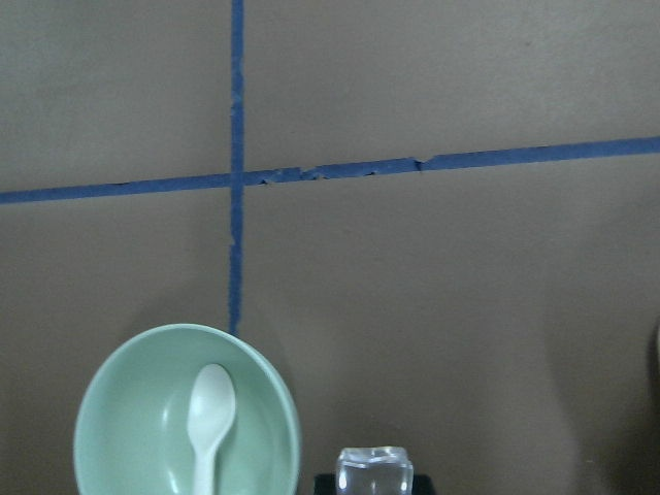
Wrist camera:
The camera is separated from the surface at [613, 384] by 27.2 centimeters.
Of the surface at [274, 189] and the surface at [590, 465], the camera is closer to the surface at [590, 465].
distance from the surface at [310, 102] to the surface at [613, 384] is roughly 26.2 centimeters
